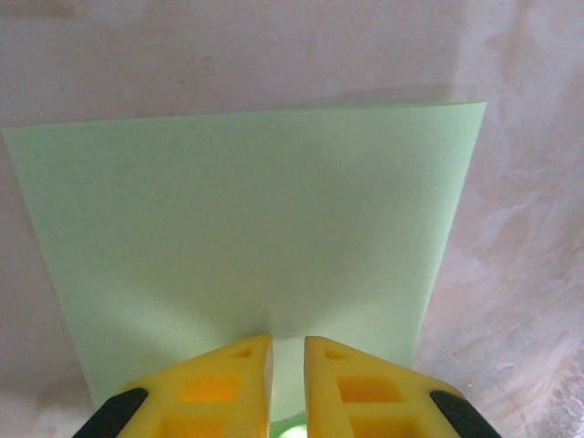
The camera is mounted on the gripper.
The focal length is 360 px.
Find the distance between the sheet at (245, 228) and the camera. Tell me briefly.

The depth is 76 millimetres.

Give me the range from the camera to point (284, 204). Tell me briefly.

The camera is 78 millimetres from point (284, 204).

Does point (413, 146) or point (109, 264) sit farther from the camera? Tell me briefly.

Point (413, 146) is further.

